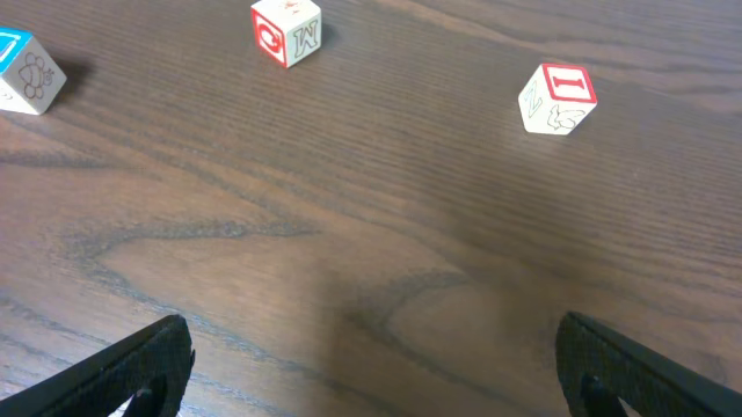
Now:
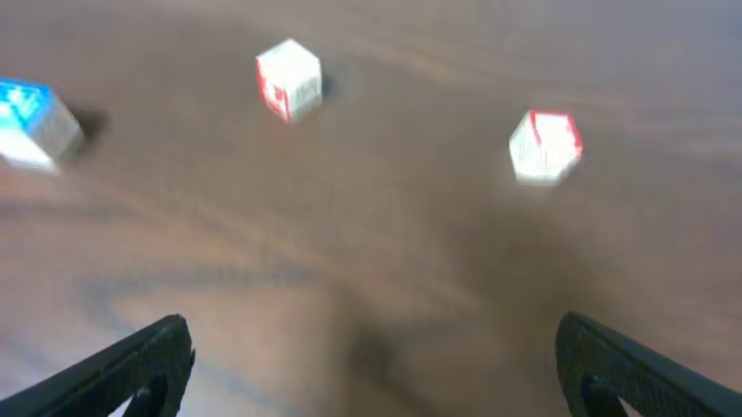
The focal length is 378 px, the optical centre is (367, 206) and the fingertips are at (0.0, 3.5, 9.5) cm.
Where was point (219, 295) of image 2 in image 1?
[215, 250]
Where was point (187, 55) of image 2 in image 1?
out of view
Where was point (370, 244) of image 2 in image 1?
[370, 198]
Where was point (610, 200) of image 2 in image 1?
[620, 158]
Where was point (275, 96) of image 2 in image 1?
[271, 45]
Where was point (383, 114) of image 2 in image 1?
[385, 63]
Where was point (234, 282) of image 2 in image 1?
[230, 235]
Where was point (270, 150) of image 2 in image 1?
[266, 100]
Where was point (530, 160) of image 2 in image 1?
[540, 118]
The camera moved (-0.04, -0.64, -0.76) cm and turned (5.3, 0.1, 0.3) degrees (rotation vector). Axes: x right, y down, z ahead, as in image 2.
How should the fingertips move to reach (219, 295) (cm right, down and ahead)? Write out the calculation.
In image 1: (215, 250)
Lens distortion: small
Without the rotation = (215, 250) rotated by (-5.3, -0.1, -0.3) degrees = (212, 287)
Disparity in y = 287 - 295 = -8 px, too small to triangulate
Depth ≈ 19.2 cm
Right of the camera = (x - centre x) × depth / focal length = (219 - 367) × 19.2 / 378 = -7.5 cm
Down from the camera = (y - centre y) × depth / focal length = (295 - 206) × 19.2 / 378 = 4.5 cm
From the fingertips = (right, down, depth) - fingertips = (-7.5, 4.5, 19.2) - (0.0, 3.5, 9.5) = (-7.5, 1.0, 9.7) cm
Would the fingertips close on that exact spot? no
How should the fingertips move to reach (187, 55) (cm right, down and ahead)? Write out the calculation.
In image 1: out of view, so can't triangulate
Depth ≈ 27.2 cm
Right of the camera ≈ -13.1 cm
Down from the camera ≈ -11.1 cm
From the fingertips = (right, down, depth) - fingertips = (-13.1, -11.1, 27.2) - (0.0, 3.5, 9.5) = (-13.1, -14.6, 17.7) cm
Would the fingertips close on that exact spot? no
